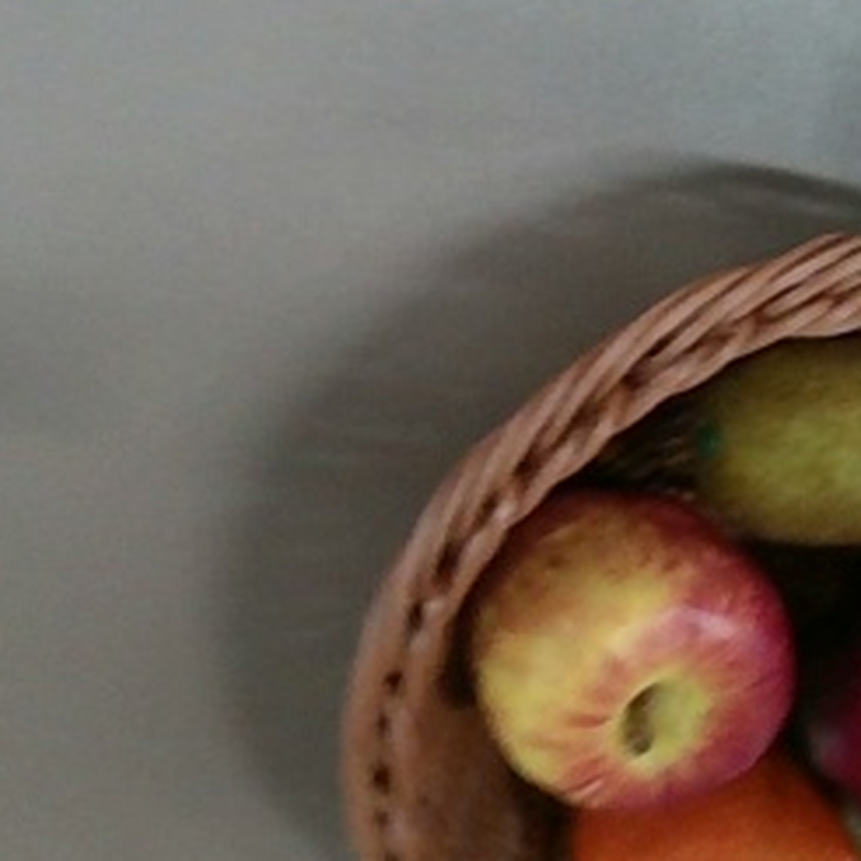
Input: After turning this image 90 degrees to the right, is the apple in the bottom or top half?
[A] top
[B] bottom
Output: B
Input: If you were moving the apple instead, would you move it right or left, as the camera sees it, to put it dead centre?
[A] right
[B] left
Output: B
